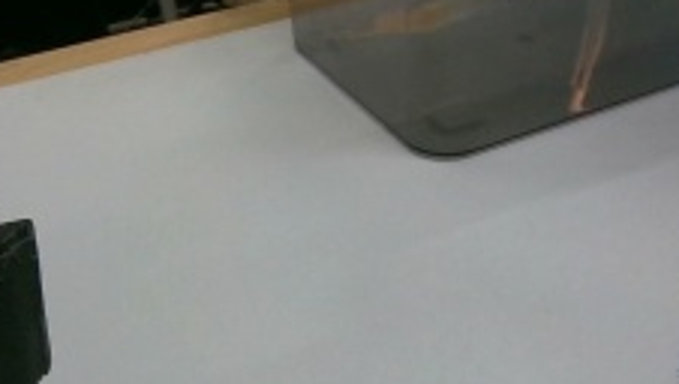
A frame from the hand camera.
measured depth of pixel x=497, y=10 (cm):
25.3
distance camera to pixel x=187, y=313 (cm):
22.0
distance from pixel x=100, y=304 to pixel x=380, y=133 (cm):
14.8
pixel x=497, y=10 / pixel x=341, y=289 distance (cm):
12.1
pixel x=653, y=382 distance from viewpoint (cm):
18.7
